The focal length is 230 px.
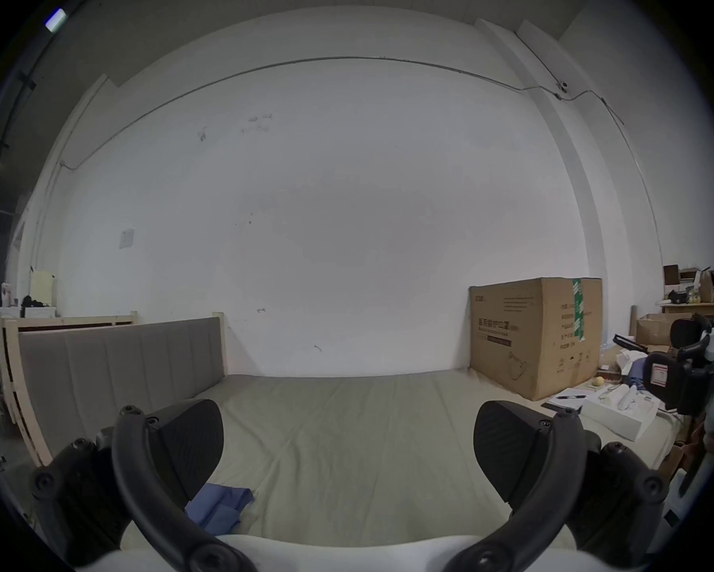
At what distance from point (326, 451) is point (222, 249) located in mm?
1274

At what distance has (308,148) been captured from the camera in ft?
4.37

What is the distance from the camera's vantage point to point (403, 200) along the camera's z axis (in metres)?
1.32

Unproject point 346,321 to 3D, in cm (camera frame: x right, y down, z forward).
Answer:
(-5.6, 20.1, 125.4)

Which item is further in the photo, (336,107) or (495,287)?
(336,107)

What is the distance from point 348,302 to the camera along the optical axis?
1263 mm

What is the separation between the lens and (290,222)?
4.215ft

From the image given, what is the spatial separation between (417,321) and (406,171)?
0.96 meters

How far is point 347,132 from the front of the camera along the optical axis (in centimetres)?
135.3

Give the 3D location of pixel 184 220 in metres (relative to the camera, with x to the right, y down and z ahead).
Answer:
(-1.215, -0.481, 1.255)

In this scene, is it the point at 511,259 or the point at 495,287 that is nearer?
the point at 495,287

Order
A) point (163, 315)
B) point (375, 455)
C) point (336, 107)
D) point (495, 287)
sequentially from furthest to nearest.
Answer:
point (336, 107), point (163, 315), point (495, 287), point (375, 455)

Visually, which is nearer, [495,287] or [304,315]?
[495,287]

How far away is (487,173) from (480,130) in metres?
0.46

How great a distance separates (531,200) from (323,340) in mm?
1890

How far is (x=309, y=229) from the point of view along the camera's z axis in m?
1.29

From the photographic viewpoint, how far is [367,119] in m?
1.37

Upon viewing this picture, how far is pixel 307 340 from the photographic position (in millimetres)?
1236

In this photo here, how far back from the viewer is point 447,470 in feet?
1.30

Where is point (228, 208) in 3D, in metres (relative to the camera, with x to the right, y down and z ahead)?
(-0.842, -0.515, 1.276)

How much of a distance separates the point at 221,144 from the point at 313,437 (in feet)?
6.40

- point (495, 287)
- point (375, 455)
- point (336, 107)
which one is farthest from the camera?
point (336, 107)

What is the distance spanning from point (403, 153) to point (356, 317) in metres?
1.13
